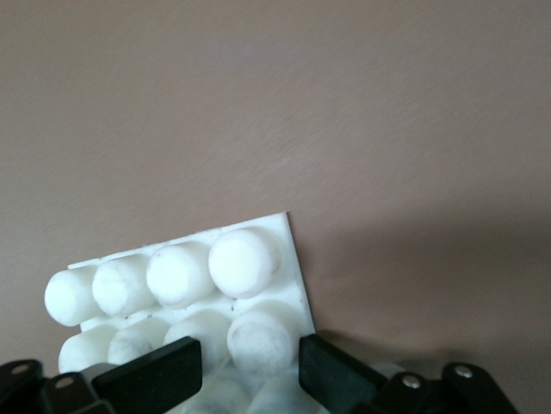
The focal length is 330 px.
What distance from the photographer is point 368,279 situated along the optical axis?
5.34 inches

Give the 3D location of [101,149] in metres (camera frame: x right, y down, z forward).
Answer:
(-0.097, -0.032, 0.183)

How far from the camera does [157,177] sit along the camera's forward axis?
17.0 cm

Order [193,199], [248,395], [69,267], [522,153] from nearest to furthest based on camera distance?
[522,153]
[248,395]
[193,199]
[69,267]

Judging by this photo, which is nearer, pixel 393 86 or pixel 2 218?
pixel 393 86

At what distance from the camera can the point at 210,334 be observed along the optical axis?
0.451ft

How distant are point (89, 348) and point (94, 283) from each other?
30 millimetres

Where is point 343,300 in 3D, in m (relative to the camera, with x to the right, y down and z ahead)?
(0.027, 0.039, 0.139)

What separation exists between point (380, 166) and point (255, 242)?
5.8 cm

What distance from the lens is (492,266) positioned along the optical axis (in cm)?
12.0

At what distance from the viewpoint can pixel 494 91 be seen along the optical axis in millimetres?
119

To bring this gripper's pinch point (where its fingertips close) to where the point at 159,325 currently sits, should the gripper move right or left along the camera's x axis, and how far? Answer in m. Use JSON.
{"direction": "left", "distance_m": 0.043}

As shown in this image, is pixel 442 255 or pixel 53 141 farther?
pixel 53 141

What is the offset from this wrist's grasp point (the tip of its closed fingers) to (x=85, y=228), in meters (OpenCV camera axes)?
(-0.099, -0.048, 0.025)

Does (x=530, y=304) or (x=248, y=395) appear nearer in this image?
(x=530, y=304)

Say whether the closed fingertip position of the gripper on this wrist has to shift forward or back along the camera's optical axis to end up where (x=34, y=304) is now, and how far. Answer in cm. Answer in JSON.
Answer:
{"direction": "forward", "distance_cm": 4.1}

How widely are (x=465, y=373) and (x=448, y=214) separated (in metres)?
0.055

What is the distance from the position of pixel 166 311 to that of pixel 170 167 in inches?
2.74

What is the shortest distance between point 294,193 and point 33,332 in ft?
0.625

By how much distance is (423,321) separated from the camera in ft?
0.423

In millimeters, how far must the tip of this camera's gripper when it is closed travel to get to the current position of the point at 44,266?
139

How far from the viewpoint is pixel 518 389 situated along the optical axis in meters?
0.119

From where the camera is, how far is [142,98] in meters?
0.172

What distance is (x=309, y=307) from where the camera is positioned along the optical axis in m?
0.144

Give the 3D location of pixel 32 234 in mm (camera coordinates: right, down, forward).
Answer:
(-152, 16, 204)

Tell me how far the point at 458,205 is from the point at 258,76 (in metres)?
0.099

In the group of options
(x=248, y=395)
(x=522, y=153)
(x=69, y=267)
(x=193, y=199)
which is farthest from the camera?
(x=69, y=267)
